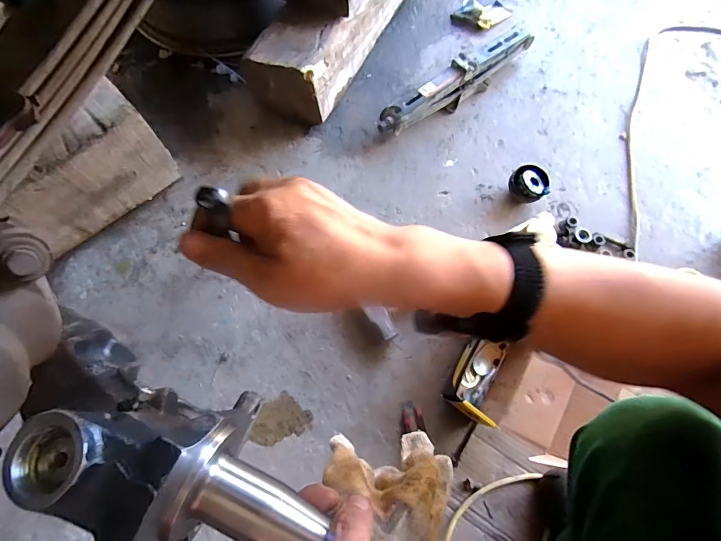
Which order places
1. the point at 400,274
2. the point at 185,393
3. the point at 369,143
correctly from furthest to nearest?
the point at 369,143 → the point at 185,393 → the point at 400,274

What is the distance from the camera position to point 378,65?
877 mm

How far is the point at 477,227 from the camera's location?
29.17 inches

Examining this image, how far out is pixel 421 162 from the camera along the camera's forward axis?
787mm

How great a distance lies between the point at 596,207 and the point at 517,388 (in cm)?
42.0

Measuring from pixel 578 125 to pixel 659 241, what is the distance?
288 millimetres

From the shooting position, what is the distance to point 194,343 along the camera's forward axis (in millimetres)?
641

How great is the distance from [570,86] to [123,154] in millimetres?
910

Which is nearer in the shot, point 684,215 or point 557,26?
point 684,215

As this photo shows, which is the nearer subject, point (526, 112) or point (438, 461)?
point (438, 461)

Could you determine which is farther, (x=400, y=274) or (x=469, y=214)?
(x=469, y=214)

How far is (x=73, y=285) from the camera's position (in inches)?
26.41

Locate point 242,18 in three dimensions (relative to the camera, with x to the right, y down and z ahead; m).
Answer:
(-0.251, -0.535, 0.824)

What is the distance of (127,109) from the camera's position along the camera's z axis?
0.57m

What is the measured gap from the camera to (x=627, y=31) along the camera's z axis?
92.3 cm

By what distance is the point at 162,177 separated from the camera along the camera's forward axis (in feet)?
2.28

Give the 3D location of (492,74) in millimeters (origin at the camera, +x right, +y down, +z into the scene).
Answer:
(293, -435, 859)

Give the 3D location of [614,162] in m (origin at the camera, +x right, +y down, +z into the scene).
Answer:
(0.520, -0.221, 0.794)

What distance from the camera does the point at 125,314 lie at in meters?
0.66

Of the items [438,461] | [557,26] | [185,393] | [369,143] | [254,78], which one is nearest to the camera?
[438,461]

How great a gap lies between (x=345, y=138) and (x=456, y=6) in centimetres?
48.8

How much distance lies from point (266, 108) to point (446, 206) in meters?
0.42

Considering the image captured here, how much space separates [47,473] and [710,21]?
145.8 cm
